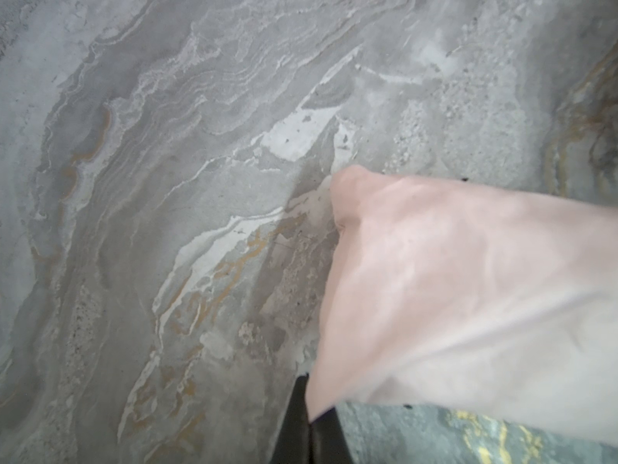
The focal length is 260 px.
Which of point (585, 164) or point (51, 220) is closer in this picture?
point (585, 164)

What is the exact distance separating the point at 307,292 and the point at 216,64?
0.11 m

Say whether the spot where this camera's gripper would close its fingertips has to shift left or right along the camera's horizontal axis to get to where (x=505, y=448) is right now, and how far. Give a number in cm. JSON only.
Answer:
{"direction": "right", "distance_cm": 7.6}

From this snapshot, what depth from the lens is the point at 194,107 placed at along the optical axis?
12.9 centimetres

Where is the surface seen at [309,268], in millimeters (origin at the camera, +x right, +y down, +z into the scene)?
(0, 15, 115)

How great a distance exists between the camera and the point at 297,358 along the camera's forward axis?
112mm

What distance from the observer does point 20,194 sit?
13.5 centimetres

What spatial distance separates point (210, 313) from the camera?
118 millimetres

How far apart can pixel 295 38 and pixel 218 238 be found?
0.317ft

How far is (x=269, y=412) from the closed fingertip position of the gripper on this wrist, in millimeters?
32

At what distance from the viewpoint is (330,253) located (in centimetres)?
11.4

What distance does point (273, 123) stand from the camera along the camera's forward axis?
12.3 cm

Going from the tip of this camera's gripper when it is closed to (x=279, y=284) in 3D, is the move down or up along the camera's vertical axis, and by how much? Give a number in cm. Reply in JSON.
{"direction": "up", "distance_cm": 3.0}

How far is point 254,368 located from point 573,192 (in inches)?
5.90

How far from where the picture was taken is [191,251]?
122 millimetres

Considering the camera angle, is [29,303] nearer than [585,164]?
No

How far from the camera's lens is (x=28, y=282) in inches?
5.12

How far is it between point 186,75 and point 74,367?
143mm

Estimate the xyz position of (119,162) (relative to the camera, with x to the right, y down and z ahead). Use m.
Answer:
(-0.094, -0.032, 0.130)

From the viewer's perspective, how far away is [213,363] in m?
0.12

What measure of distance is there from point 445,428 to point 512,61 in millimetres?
147

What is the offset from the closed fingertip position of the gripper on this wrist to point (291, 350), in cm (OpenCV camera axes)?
(-0.8, -0.4, 1.8)

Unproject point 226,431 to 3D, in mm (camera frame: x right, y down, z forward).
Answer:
(-36, 82, 112)

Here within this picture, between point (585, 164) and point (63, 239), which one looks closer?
point (585, 164)

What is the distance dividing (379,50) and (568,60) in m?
0.08
